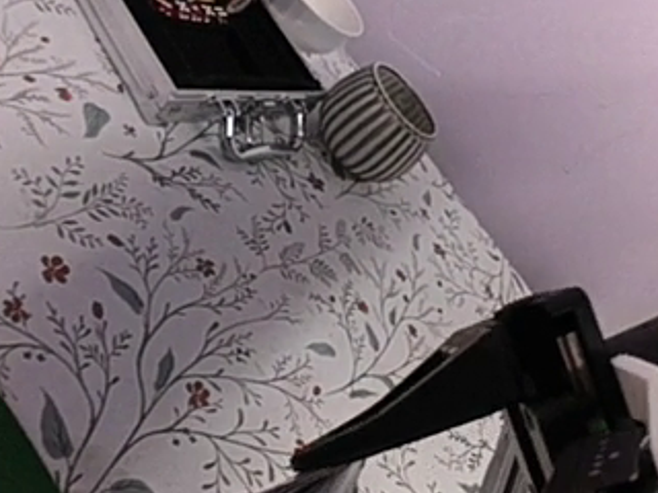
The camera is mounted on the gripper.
Q1. Depth-wise, which is further back, point (x=9, y=226) or point (x=274, y=83)?
a) point (x=274, y=83)
b) point (x=9, y=226)
A1. a)

Q2. Give me the direct distance from point (x=68, y=450) to point (x=461, y=241).
a) 0.519m
b) 1.007m
A2. a)

Q3. Which is farther away in this picture, point (x=461, y=241) or point (x=167, y=169)?
a) point (x=461, y=241)
b) point (x=167, y=169)
A3. a)

Q4. Point (x=68, y=450) vs point (x=85, y=40): is the first one farther from the camera?
a) No
b) Yes
A4. a)

Q5. How far off is point (x=149, y=204) from whoever took this picture?
a) 0.235m
b) 0.706m
c) 0.136m
d) 0.407m
A5. d)

Q6. What's the spatial distance between point (x=9, y=226) and point (x=149, y=204)?
a) 0.146m
b) 0.101m
c) 0.305m
d) 0.211m
A6. b)

